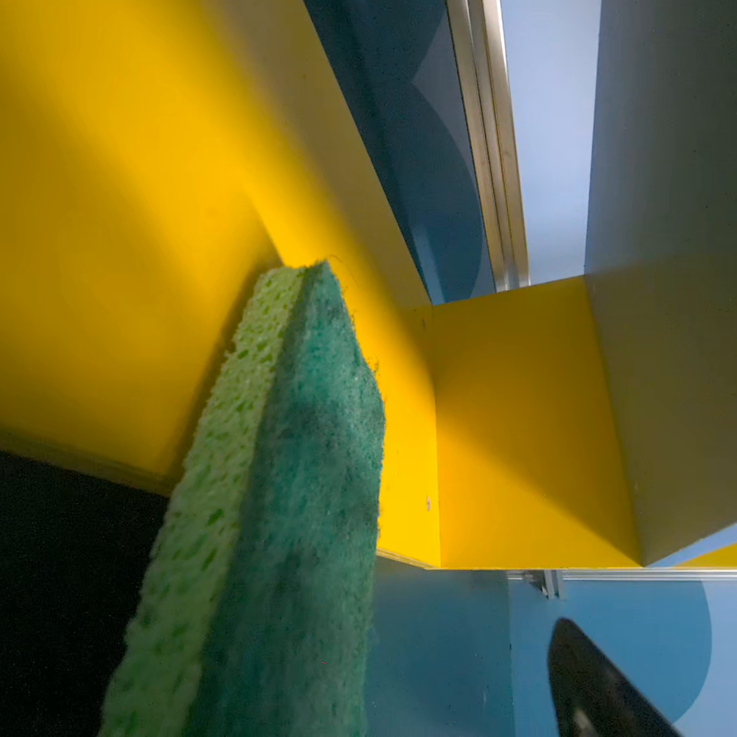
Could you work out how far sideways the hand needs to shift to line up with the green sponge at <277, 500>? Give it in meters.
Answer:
Approximately 0.020 meters left.
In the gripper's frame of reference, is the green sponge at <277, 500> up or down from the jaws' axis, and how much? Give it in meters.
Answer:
It's 0.030 meters up in the gripper's frame.
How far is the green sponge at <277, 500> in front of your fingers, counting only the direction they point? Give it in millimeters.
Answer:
The green sponge at <277, 500> is 9 millimeters ahead.
